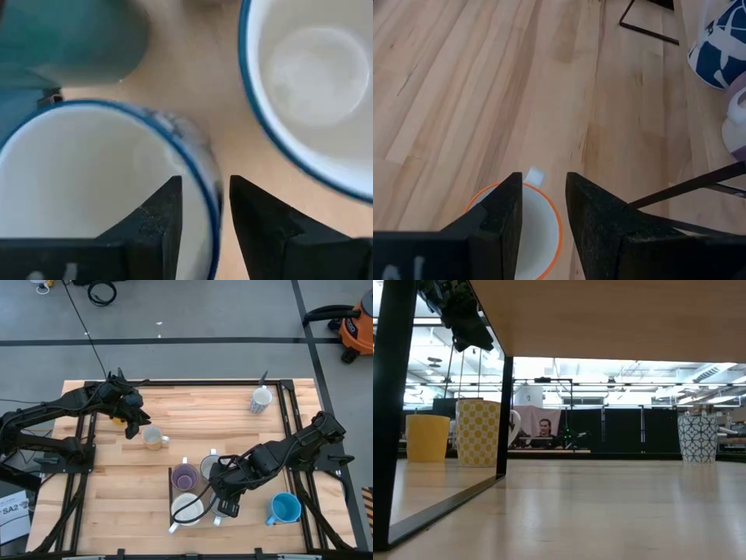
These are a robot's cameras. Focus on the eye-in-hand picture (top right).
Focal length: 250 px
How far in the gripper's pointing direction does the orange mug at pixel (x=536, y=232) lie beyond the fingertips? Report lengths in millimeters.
Roughly 82 mm
